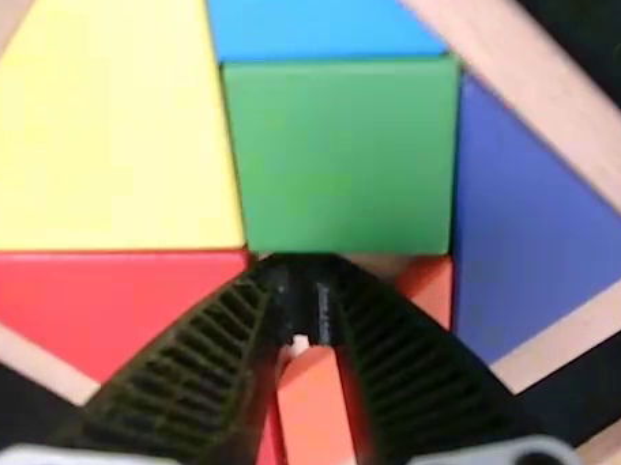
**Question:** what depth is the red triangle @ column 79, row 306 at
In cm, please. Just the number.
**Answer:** 13.8

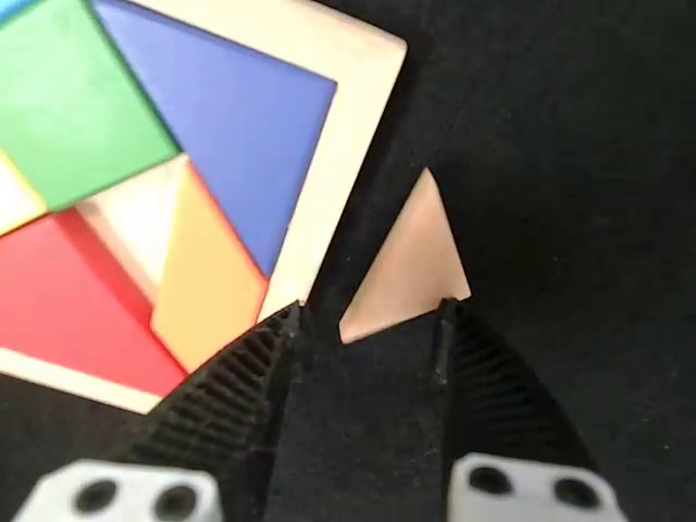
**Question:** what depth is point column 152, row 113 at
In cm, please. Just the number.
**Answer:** 10.2

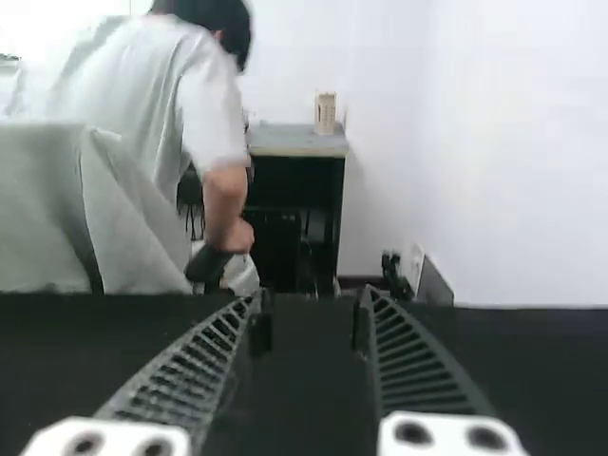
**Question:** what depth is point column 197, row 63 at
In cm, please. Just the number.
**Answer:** 84.3

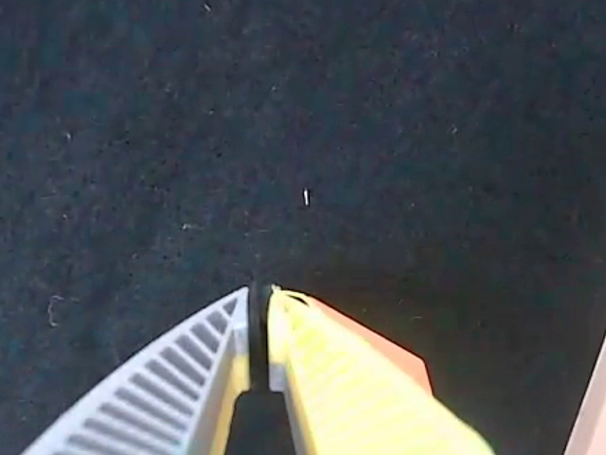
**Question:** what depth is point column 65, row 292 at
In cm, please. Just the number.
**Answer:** 15.9

